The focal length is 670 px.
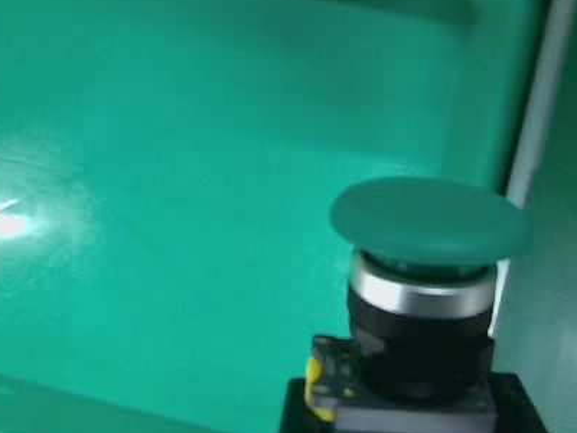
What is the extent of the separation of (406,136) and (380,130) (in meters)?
0.01

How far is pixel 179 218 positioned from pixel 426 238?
0.18 m

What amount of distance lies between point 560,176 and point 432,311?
8.8 cm

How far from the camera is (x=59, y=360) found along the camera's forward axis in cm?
31.9

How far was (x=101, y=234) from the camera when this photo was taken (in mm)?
297

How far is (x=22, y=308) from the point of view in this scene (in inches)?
12.39

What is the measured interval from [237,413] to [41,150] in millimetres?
143

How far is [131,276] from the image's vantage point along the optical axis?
30.0 centimetres

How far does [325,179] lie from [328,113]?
27mm

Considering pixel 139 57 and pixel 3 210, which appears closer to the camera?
pixel 139 57

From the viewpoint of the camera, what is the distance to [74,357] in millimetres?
317

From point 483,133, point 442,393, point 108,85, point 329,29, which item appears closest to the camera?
point 442,393

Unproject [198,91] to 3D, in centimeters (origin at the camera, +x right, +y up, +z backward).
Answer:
(-3.6, 5.0, -27.2)

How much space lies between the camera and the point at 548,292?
20.1cm

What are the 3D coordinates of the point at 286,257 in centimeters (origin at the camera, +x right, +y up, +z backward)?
(-0.1, -1.7, -28.5)

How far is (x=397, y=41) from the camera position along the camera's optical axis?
9.90 inches

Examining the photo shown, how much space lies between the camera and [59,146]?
0.29 m

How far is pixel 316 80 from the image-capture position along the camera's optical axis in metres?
0.26

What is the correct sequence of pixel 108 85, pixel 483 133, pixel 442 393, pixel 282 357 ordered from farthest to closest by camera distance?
pixel 282 357 > pixel 108 85 > pixel 483 133 > pixel 442 393

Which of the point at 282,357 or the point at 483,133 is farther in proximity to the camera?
the point at 282,357

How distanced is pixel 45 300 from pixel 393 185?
0.690 feet

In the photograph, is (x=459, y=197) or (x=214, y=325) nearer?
(x=459, y=197)

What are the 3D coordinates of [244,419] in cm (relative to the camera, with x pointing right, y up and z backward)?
(-1.9, -9.1, -31.0)
